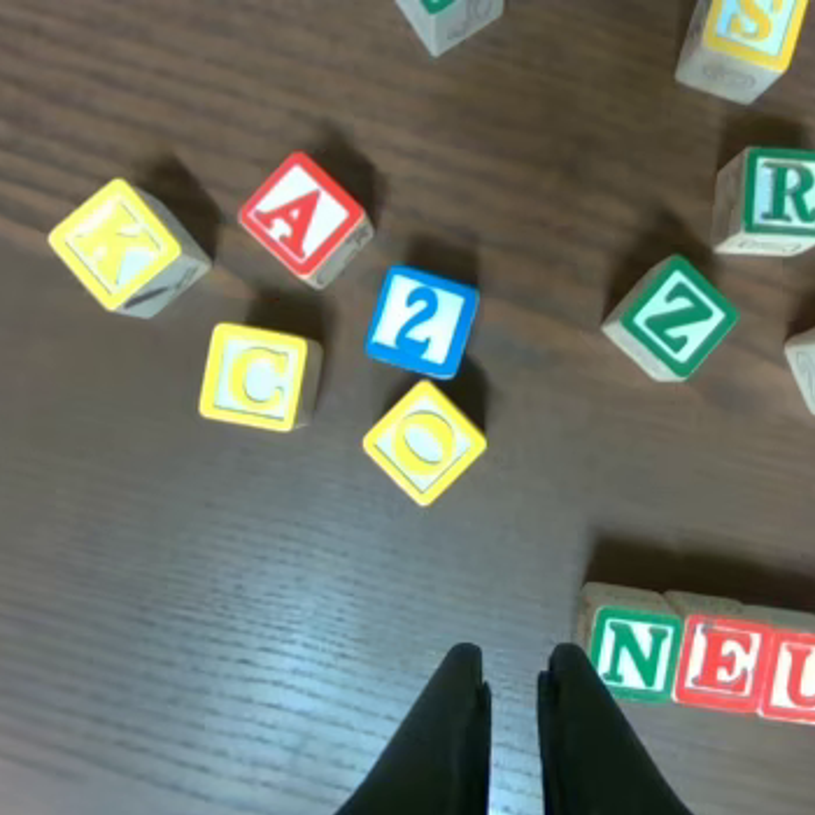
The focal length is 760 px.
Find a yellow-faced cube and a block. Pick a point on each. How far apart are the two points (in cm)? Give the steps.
Yellow-faced cube: at (422, 443), depth: about 24.0 cm
Block: at (122, 243), depth: about 23.1 cm
Difference across the image: about 11.0 cm
Depth difference = 24.0 - 23.1 = 0.9 cm
Straight-line distance = sqrt(difference across the image^2 + depth difference^2) = sqrt(11.0^2 + 0.9^2) = 11.0 cm
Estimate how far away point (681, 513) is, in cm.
27.8
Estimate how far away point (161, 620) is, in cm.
26.7
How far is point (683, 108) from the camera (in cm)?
27.1
